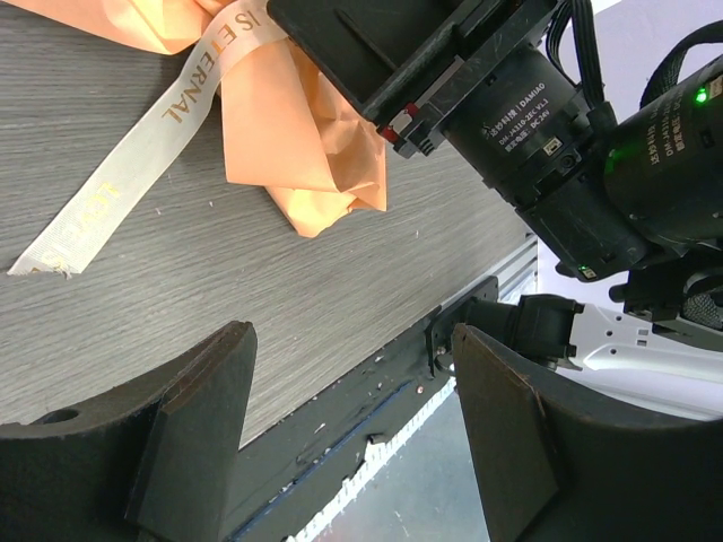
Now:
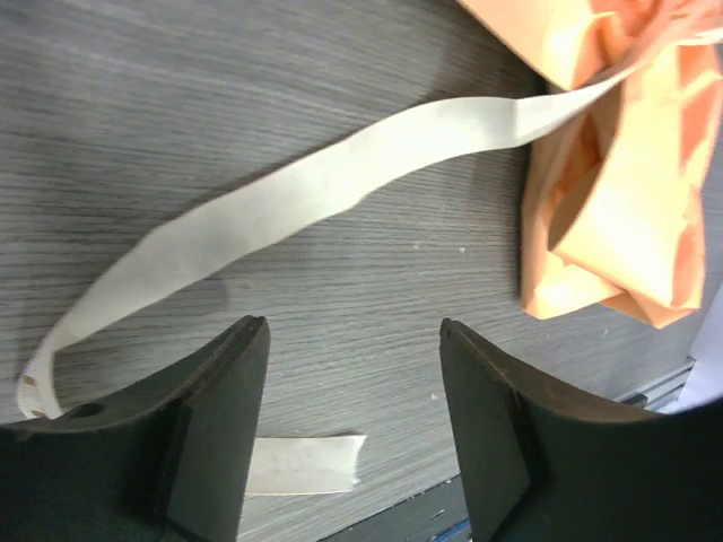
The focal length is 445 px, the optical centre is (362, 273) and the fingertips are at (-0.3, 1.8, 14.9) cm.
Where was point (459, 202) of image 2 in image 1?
[184, 167]
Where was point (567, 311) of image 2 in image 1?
[328, 224]
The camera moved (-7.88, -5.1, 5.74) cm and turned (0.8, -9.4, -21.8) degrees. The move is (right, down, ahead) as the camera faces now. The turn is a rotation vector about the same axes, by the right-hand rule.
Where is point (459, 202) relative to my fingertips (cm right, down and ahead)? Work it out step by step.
Same point in image 1: (184, 167)
Lens distortion: small
Corrected for the turn = (184, 167) rotated by (-0.8, 9.4, 21.8) degrees = (311, 135)
Parallax in x = 311 − 459 = -148 px
Pixels from centre = 311 − 362 = -51 px
Depth = (focal length × move right − pixels from centre × move ahead) / parallax = (445 × (-7.88) − (-51) × 5.74) / (-148) = (-3506.6 − (-292.74)) / (-148) = -3213.86 / (-148) = 21.7 cm
Right of the camera = (x − centre x) × depth / focal length = (459 − 362) × 21.7 / 445 = 4.7 cm
Down from the camera = (y − centre y) × depth / focal length = (202 − 273) × 21.7 / 445 = -3.5 cm
From the fingertips = (right, down, depth) − fingertips = (4.7, -3.5, 21.7) − (-0.3, 1.8, 14.9) = (5.0, -5.3, 6.8) cm
Is that point where the fingertips would close? no
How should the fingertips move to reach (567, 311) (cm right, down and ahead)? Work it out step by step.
Same point in image 1: (328, 224)
Lens distortion: small
Corrected for the turn = (328, 224) rotated by (-0.8, 9.4, 21.8) degrees = (419, 235)
Parallax in x = 419 − 567 = -148 px
Pixels from centre = 419 − 362 = 57 px
Depth = (focal length × move right − pixels from centre × move ahead) / parallax = (445 × (-7.88) − 57 × 5.74) / (-148) = (-3506.6 − 327.18) / (-148) = -3833.78 / (-148) = 25.9 cm
Right of the camera = (x − centre x) × depth / focal length = (567 − 362) × 25.9 / 445 = 11.9 cm
Down from the camera = (y − centre y) × depth / focal length = (311 − 273) × 25.9 / 445 = 2.2 cm
From the fingertips = (right, down, depth) − fingertips = (11.9, 2.2, 25.9) − (-0.3, 1.8, 14.9) = (12.2, 0.4, 11.0) cm
Is that point where the fingertips would close? no
